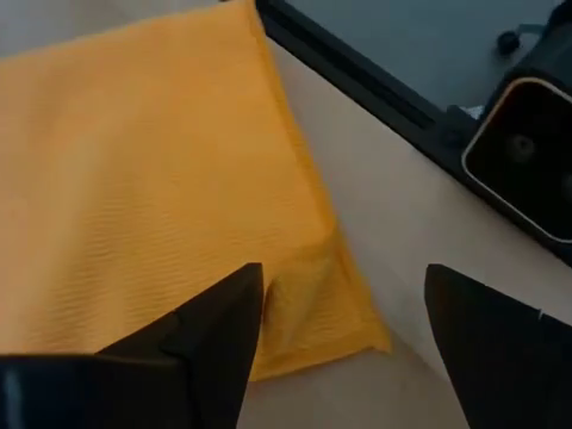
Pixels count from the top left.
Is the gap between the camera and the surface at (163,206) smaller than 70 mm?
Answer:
no
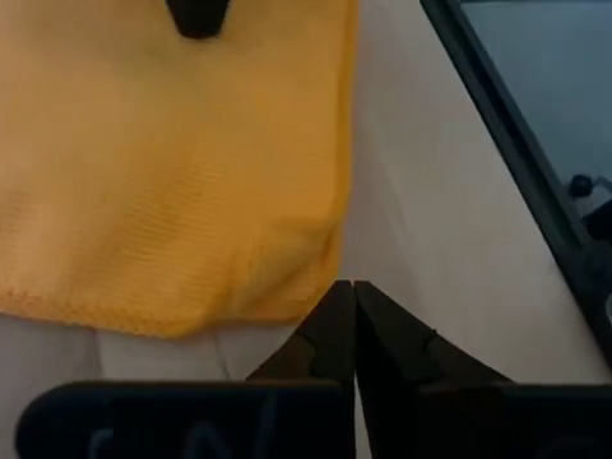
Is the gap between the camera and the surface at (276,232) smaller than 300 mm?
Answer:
yes
